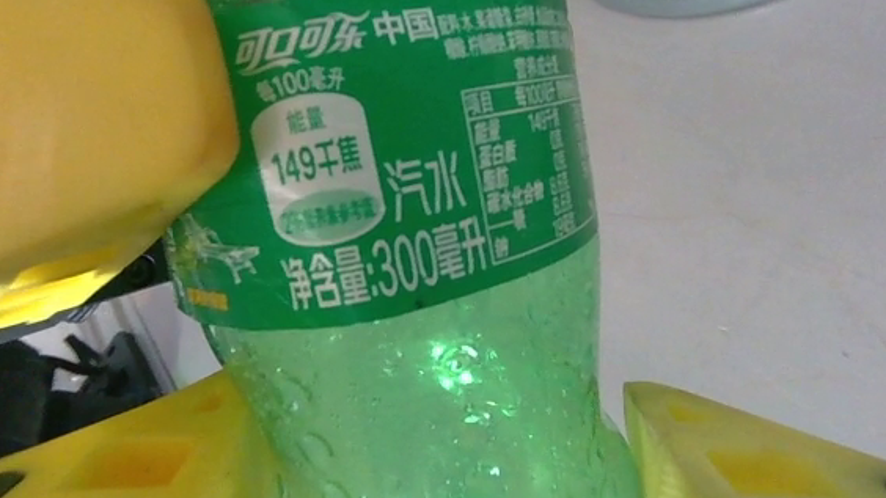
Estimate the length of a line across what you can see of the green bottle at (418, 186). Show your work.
Actual span ≈ 4.7 cm
Edges: (178, 222), (588, 161)
Span in the image = √((588 − 178)² + (222 − 161)²) = 415 px
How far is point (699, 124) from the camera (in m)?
0.279
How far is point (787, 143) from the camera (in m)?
0.252
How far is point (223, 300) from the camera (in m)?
0.065
